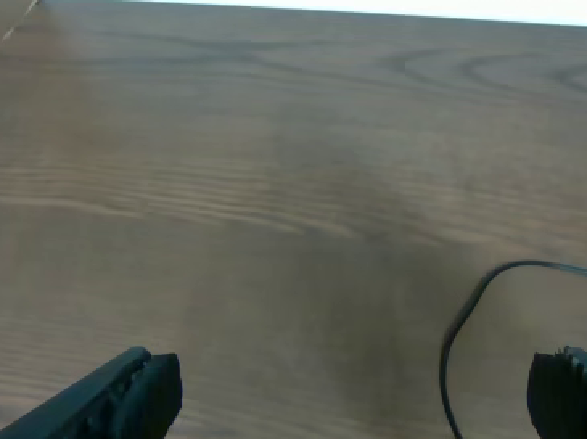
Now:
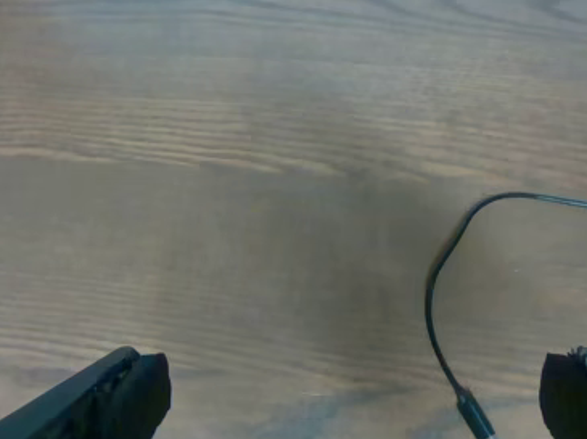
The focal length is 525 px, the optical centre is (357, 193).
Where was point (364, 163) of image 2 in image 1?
[383, 226]
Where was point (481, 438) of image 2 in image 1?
out of view
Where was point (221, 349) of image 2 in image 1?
[236, 409]
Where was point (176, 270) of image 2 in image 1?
[195, 326]
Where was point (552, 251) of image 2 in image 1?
[568, 321]
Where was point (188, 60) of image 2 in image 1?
[217, 120]
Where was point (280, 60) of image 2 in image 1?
[305, 122]
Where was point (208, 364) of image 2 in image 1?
[222, 423]
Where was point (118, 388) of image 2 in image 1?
on the gripper
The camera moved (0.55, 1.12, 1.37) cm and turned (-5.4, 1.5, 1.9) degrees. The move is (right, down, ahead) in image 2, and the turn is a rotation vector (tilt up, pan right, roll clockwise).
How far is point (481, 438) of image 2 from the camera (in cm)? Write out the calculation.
Match in image 1: out of view, so can't triangulate
Depth by eye ≈ 36.7 cm
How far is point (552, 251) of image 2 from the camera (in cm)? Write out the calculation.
Match in image 1: (568, 321)
Lens distortion: small
Without the rotation = (568, 321) rotated by (5.4, -1.5, -1.9) degrees = (552, 262)
Disparity in y = 262 - 251 = 11 px
Pixels from centre = 262 - 193 = 69 px
Depth = (focal length · move down - pixels from centre · move ahead) / disparity = (525 · 1.12 - 69 · 1.37) / 11 = (588 - 94.53) / 11 = 493.47 / 11 = 44.9 cm
